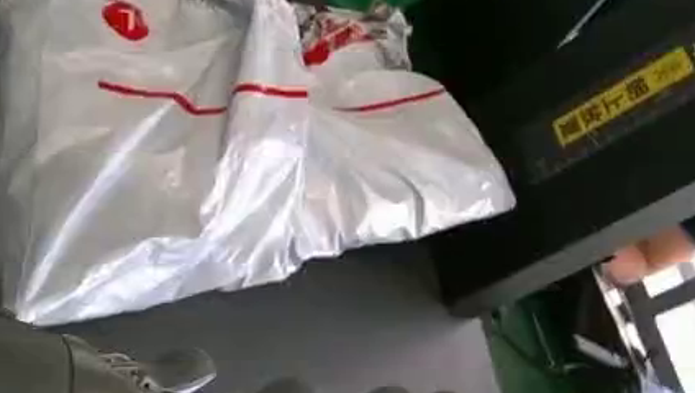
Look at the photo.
Find the depth of the parcel at [205, 162]. (Unit: millimetres)
281 millimetres.

Which of the two, the spot at [123, 69] or the spot at [371, 225], is further from the camera?
The spot at [371, 225].

Give the depth of the spot at [656, 99] relative to the camera. (Unit: millimetres)
477 millimetres.

how much further is the spot at [425, 45] than the spot at [174, 185] from the cam
(Unit: millimetres)
641 millimetres.

